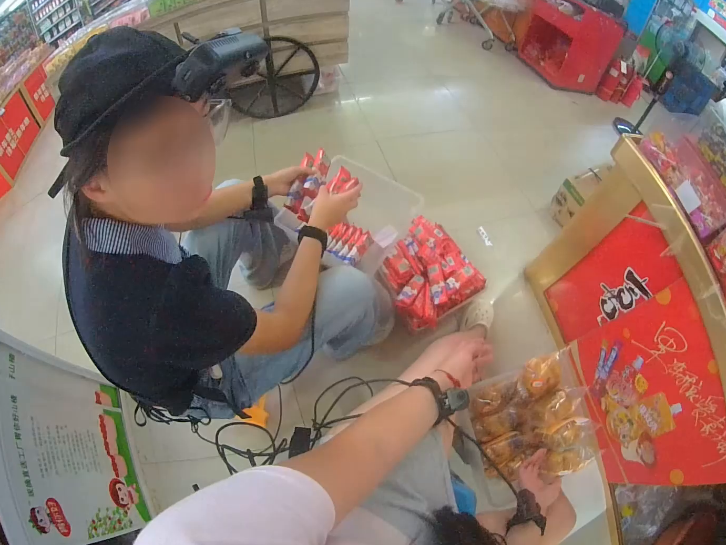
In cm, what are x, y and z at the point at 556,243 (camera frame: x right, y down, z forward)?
(75.0, -11.5, 109.4)

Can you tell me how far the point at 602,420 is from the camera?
33.20 inches

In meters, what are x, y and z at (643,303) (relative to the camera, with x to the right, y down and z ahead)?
(0.781, 0.087, 0.647)

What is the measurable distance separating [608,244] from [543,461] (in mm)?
651

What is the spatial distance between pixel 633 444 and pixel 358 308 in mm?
1045

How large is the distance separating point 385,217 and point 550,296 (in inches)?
28.74

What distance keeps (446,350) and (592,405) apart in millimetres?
808

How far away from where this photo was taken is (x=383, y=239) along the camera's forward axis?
38.29 inches

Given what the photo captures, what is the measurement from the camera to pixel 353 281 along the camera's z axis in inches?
24.63

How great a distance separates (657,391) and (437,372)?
0.744 meters

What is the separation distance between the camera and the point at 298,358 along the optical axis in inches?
24.13

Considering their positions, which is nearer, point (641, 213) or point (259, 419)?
point (641, 213)

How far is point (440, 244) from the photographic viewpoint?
1064mm

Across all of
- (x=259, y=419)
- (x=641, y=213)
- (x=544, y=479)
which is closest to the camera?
(x=544, y=479)

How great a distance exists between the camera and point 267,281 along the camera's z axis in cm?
113.0

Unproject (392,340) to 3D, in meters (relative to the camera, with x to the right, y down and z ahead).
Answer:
(0.094, 0.223, 1.035)

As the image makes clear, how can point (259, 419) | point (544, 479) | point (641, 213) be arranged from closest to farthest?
point (544, 479)
point (641, 213)
point (259, 419)

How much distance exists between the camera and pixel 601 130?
6.357ft

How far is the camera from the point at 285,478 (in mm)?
188

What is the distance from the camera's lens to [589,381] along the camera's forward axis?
2.979ft

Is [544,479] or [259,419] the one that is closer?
[544,479]

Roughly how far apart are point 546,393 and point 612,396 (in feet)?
1.563
